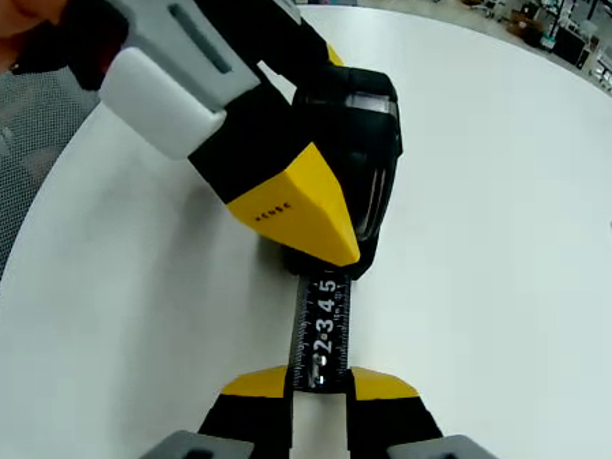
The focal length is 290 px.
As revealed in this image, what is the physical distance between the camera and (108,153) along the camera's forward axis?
0.691ft

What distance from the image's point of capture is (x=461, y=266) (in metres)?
0.150

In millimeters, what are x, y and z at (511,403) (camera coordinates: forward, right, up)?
(106, 110, -95)

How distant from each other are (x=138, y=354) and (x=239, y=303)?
0.066m

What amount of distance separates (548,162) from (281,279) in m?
0.264

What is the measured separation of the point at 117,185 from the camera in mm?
189

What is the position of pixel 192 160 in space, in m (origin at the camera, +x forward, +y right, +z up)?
(0.076, -0.032, 0.020)

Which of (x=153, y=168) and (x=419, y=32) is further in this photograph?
(x=419, y=32)

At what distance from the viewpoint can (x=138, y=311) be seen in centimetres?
14.0

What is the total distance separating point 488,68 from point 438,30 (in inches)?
5.14

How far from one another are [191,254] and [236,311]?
0.045 meters

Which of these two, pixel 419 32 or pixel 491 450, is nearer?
pixel 491 450

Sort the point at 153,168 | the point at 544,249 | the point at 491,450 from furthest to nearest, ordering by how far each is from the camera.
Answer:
the point at 153,168
the point at 544,249
the point at 491,450

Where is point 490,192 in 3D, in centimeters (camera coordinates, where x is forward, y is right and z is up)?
(17.8, 13.2, 2.7)

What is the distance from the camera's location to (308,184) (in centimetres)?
8.0

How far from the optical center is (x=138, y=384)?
0.119 m

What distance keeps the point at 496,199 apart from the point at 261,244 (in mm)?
165

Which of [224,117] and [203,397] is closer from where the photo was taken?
[224,117]

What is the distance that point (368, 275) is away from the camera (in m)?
0.149

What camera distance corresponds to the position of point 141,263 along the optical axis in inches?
6.10

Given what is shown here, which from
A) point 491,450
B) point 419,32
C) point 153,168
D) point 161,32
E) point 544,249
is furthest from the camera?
point 419,32

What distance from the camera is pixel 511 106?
242mm

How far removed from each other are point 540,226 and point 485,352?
0.362 ft
